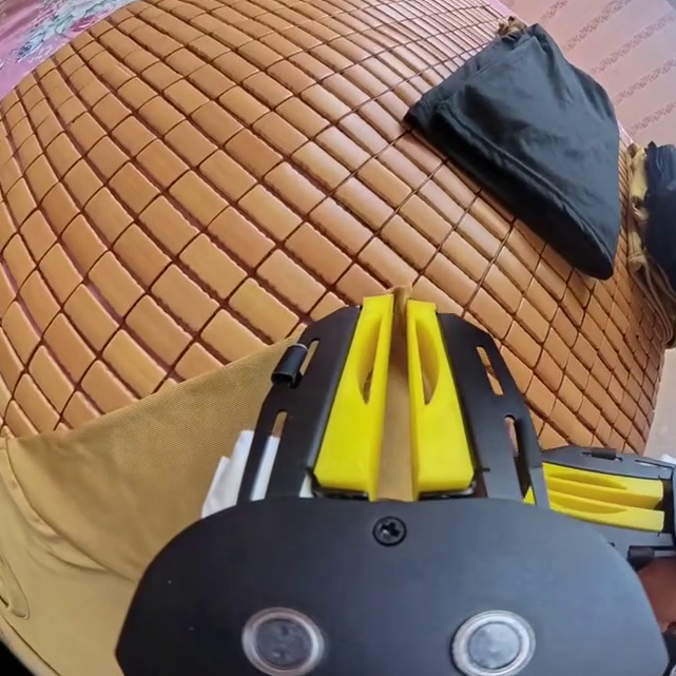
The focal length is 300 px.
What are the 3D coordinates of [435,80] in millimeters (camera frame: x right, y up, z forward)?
(77, 233, 194)

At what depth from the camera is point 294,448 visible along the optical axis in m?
0.072

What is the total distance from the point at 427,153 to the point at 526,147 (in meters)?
0.087

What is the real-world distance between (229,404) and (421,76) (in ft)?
0.970

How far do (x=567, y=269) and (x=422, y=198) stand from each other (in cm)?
15.3

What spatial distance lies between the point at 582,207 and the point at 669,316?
10.31 inches

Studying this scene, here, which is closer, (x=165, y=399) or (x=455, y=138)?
(x=165, y=399)

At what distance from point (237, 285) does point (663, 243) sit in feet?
1.431

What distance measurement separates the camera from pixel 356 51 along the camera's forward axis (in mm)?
182

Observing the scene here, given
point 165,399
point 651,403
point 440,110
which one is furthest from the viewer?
point 651,403

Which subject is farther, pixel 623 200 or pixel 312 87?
pixel 623 200

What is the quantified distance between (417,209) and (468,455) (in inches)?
6.41

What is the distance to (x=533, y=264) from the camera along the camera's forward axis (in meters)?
0.197

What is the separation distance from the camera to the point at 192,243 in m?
0.151

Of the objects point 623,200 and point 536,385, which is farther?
point 623,200

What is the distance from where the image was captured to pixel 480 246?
0.614 feet

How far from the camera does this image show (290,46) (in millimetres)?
170

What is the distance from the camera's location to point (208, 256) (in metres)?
0.152

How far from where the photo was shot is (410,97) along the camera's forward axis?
0.614ft

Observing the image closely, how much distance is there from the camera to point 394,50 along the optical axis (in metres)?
0.190

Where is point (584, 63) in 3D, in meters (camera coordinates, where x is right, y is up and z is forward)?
(0.749, 0.874, 0.447)

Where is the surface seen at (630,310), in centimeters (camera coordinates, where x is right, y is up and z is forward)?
(32.6, 2.0, 22.7)

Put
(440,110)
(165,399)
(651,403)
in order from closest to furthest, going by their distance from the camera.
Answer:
(165,399) < (440,110) < (651,403)
